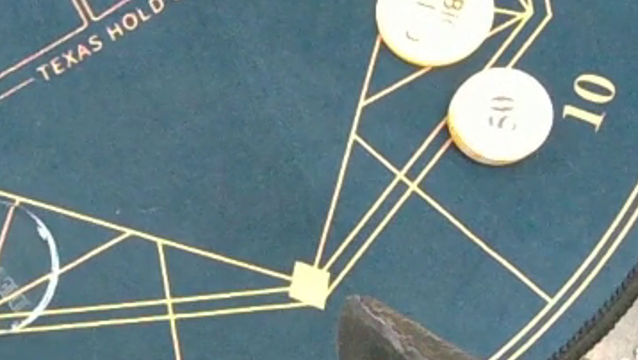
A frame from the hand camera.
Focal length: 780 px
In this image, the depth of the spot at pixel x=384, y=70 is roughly 36.5 centimeters.
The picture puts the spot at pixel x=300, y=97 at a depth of 36.0 centimeters.
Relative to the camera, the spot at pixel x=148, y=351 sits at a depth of 33.7 centimeters.
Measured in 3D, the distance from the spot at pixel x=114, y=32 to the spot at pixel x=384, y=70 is 12.7 centimeters.
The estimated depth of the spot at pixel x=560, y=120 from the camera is 36.2 centimeters.
